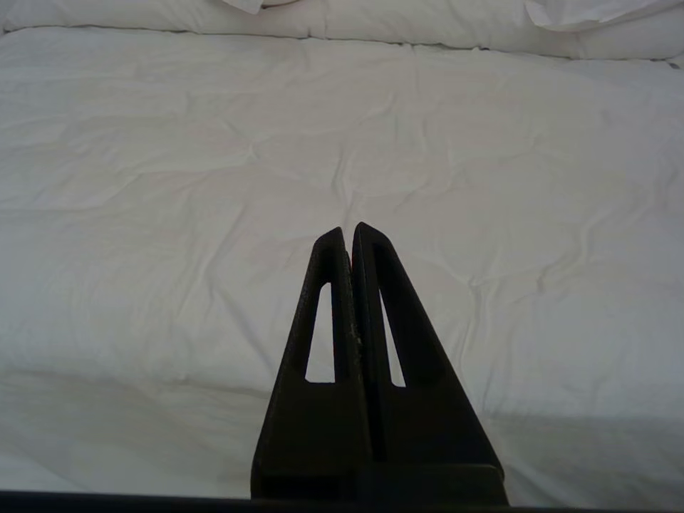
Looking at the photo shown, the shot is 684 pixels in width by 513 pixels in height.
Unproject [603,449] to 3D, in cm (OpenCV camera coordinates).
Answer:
(23.7, 17.6, 43.4)

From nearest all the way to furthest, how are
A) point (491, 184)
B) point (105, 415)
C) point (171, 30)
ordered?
point (105, 415), point (491, 184), point (171, 30)

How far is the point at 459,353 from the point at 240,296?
0.699ft

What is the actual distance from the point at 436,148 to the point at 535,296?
1.067 ft

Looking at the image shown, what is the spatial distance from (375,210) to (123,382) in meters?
0.344

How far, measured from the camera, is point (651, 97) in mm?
993

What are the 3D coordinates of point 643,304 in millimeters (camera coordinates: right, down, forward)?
(312, 50, 502)

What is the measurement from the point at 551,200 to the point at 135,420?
1.898 ft

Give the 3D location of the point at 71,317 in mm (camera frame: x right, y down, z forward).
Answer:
(-256, 58, 419)

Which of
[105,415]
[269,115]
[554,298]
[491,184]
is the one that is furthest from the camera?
[269,115]

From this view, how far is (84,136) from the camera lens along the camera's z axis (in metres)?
0.654

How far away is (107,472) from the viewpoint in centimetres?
49.8

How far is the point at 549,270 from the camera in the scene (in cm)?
52.9

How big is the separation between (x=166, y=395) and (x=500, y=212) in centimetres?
45.2

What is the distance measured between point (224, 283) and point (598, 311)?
0.381m

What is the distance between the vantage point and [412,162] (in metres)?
0.692

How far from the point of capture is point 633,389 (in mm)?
432

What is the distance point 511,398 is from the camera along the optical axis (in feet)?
1.379

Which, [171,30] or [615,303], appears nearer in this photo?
[615,303]

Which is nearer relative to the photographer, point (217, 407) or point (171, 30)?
point (217, 407)

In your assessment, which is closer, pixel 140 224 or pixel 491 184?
pixel 140 224

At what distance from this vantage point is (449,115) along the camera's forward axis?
33.17 inches

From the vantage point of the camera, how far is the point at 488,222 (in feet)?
1.935
